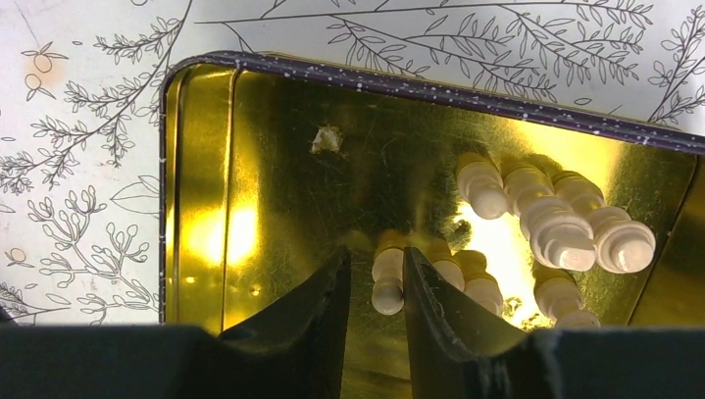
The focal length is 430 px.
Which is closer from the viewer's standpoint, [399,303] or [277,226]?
[399,303]

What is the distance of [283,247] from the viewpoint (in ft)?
0.573

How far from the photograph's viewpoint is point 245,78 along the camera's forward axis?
15.2 cm

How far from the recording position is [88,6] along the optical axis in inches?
6.20

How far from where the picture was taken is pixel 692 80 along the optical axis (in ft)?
0.455

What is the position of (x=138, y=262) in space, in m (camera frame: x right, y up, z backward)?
(-0.093, -0.027, -0.190)

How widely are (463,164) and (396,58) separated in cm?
4.5

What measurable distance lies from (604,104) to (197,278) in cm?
15.5

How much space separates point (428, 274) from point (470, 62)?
79 mm

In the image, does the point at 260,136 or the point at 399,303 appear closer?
the point at 399,303

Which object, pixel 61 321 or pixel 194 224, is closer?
pixel 194 224

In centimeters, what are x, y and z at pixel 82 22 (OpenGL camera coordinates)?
(-9.8, 6.4, -16.0)

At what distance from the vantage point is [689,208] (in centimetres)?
14.4

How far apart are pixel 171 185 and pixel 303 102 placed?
0.189ft

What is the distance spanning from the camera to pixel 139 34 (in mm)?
158

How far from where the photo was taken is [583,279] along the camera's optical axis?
0.533ft

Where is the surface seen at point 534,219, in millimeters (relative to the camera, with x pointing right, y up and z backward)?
(52, -6, -117)

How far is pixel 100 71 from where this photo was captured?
165 millimetres

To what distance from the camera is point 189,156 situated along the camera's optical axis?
125 mm

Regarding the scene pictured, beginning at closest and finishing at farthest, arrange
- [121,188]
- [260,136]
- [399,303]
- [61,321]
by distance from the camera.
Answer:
1. [399,303]
2. [260,136]
3. [121,188]
4. [61,321]

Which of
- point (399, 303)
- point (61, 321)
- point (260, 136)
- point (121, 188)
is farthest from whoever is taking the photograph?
point (61, 321)

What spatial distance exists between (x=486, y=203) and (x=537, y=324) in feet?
0.246

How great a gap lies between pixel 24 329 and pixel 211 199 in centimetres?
11.6
